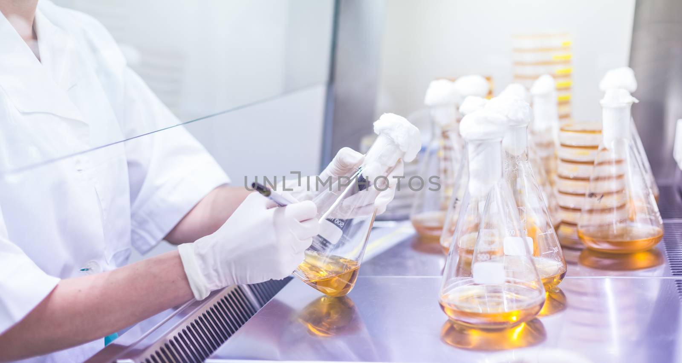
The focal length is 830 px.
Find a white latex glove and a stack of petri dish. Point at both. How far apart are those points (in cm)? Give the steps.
White latex glove: pixel (250, 245), depth ≈ 75.5 cm
Stack of petri dish: pixel (575, 175), depth ≈ 93.7 cm
Offset in the image plane ≈ 35.2 cm
Depth offset = 93.7 - 75.5 = 18.2 cm
Distance = √(offset in the image plane² + depth offset²) = √(35.2² + 18.2²) = 39.6 cm
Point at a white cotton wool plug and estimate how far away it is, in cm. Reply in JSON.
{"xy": [484, 149], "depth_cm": 67.5}
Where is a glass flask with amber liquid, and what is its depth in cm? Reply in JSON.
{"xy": [496, 243], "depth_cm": 71.7}
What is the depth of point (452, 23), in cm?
122.5
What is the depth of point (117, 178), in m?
0.95
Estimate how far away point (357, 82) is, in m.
1.28
